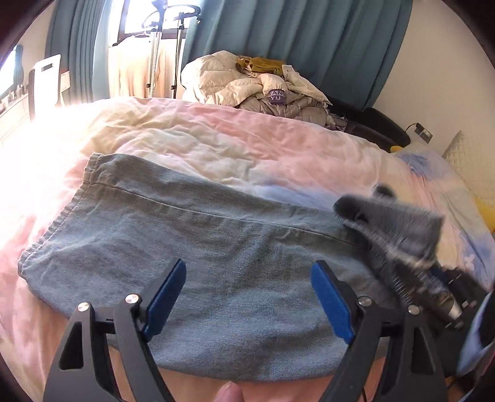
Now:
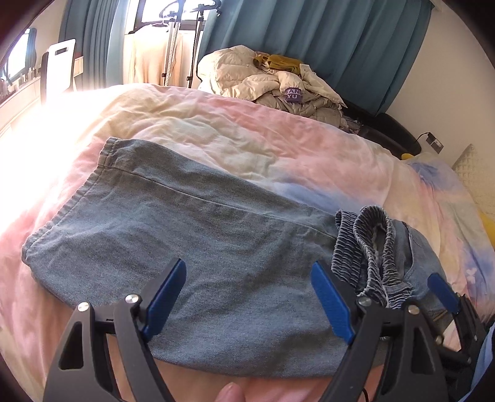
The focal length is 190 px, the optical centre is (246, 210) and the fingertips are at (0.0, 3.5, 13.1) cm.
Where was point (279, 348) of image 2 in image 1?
[260, 351]
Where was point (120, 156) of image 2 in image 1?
[103, 172]
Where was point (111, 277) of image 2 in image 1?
[97, 286]
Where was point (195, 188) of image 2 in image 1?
[174, 197]
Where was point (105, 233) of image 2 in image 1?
[91, 245]
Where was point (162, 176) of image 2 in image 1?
[143, 188]
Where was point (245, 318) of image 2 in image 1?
[225, 321]
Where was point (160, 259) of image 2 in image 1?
[142, 268]
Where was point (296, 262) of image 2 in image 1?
[276, 264]
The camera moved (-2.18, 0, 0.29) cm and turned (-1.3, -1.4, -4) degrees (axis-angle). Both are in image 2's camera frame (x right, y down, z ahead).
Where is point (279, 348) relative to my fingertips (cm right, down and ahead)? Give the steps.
Same point in image 1: (260, 351)
Lens distortion: too large to triangulate
Depth ≈ 13.5 cm
Right of the camera ≈ 2.9 cm
Down from the camera ≈ 12.5 cm
Offset = (right, down, depth) - fingertips = (2.9, 12.5, 13.5) - (0.0, 3.5, 13.1) = (2.9, 9.0, 0.4) cm
Between the fingers? no
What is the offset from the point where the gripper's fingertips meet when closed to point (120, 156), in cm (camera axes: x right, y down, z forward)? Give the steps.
Same point in image 1: (103, 172)
Lens distortion: too large to triangulate
Depth ≈ 20.0 cm
Right of the camera ≈ -16.5 cm
Down from the camera ≈ -7.0 cm
Offset = (right, down, depth) - fingertips = (-16.5, -7.0, 20.0) - (0.0, 3.5, 13.1) = (-16.5, -10.5, 6.9) cm
Between the fingers? no
